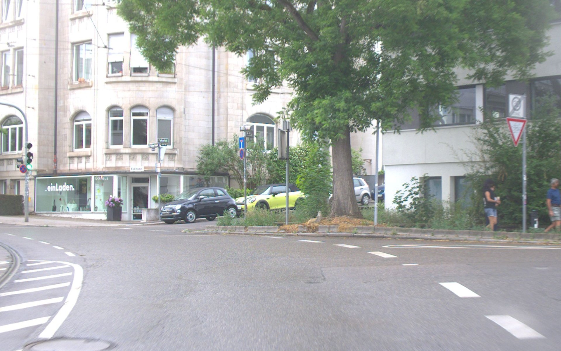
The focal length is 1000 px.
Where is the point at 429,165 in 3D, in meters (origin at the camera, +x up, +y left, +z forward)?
(0.25, -5.51, 36.46)

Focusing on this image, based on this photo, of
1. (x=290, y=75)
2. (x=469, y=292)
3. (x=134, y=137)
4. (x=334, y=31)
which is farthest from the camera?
(x=134, y=137)

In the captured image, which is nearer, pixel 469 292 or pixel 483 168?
pixel 469 292

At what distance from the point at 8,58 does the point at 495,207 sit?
36.2 meters

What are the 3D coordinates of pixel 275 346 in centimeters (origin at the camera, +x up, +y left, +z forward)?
(-153, 3, 883)

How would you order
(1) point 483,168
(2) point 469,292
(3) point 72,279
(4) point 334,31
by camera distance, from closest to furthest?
(2) point 469,292, (3) point 72,279, (4) point 334,31, (1) point 483,168

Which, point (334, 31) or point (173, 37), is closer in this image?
point (334, 31)

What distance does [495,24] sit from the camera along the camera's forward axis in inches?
1088

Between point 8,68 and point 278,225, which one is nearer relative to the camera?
point 278,225

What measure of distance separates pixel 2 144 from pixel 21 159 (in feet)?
7.51

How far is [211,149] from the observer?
1985 inches

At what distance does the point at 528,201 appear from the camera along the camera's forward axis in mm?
29679

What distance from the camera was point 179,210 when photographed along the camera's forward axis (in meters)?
42.2

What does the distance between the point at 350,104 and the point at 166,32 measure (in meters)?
10.7

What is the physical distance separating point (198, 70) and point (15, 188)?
12.9 meters

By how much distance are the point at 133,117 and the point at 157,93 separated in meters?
1.68

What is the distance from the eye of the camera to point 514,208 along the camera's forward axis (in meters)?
29.3

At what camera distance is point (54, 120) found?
176ft

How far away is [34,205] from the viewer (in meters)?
53.4

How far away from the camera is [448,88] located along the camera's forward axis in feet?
91.0

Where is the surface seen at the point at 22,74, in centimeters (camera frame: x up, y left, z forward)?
(531, 1408, 5514)

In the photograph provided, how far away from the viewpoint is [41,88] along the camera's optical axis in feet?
177

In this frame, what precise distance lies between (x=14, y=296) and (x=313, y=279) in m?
4.33
